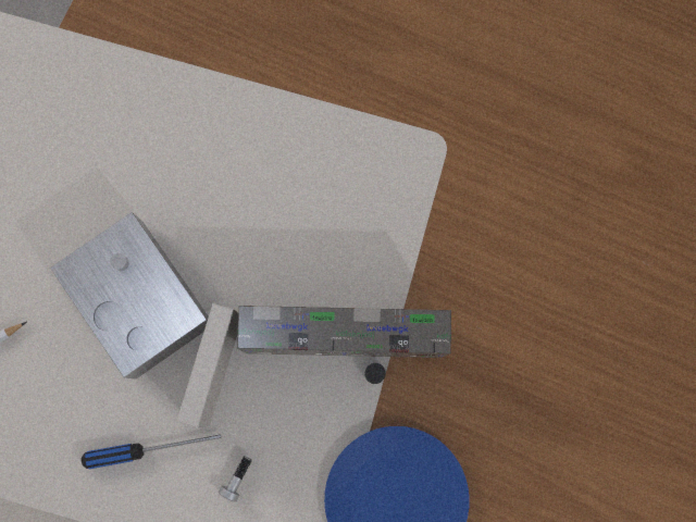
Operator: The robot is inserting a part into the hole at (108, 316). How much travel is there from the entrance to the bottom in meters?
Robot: 0.005
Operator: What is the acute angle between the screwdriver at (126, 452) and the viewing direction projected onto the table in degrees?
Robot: 77
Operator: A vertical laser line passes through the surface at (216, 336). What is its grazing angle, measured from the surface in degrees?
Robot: 90
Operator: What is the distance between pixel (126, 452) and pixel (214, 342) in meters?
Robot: 0.142
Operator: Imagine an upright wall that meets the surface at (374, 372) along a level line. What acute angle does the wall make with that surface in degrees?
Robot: 90
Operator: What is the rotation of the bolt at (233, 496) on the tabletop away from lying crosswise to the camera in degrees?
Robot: 62
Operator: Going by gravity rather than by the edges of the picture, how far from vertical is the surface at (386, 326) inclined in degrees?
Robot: 90
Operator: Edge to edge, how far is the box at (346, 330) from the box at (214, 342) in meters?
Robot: 0.005
